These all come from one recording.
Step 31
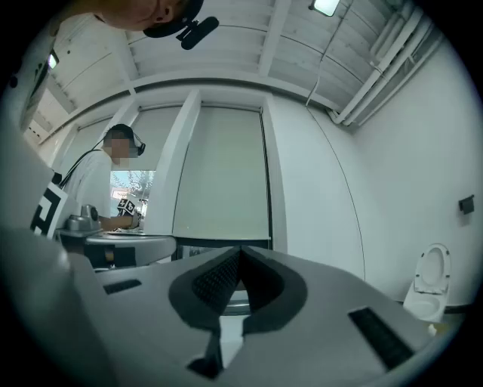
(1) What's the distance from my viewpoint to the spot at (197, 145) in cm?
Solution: 94.2
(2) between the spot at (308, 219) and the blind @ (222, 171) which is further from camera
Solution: blind @ (222, 171)
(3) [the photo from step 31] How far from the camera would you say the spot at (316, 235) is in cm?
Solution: 64.9
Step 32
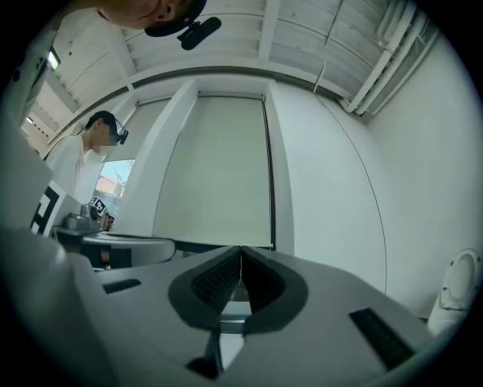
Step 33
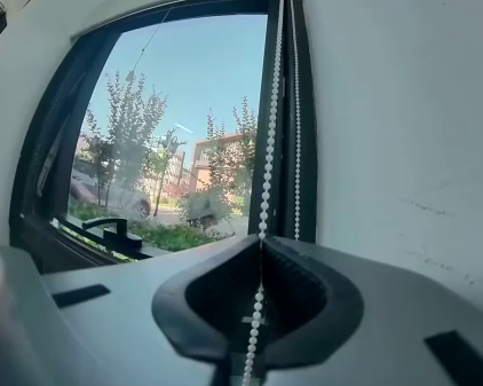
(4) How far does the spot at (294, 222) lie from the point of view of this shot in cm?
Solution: 19.7
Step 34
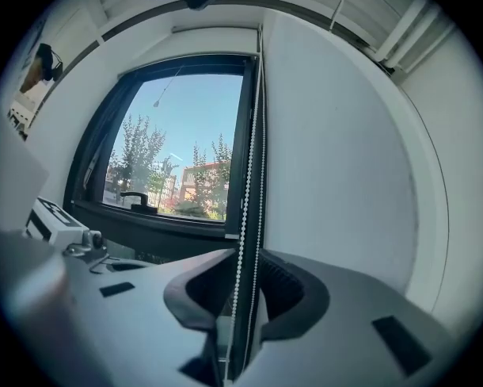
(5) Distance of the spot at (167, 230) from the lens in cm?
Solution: 26.2
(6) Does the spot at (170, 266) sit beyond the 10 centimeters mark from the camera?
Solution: No
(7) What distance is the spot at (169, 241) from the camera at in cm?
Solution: 26.2
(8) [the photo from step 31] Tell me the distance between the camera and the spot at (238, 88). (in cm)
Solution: 102.7
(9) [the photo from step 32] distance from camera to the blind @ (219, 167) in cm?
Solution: 72.4
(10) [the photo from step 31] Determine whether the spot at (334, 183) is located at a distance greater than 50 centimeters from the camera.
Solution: Yes
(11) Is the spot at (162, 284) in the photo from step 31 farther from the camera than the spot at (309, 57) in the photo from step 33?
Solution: No
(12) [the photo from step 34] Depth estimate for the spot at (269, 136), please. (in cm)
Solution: 26.0
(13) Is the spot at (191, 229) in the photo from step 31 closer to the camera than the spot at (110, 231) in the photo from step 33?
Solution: No
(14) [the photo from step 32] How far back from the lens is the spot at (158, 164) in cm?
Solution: 59.6
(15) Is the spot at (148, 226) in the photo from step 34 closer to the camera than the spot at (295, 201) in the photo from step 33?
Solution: No
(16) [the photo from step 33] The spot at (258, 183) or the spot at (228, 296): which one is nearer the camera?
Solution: spot at (228, 296)
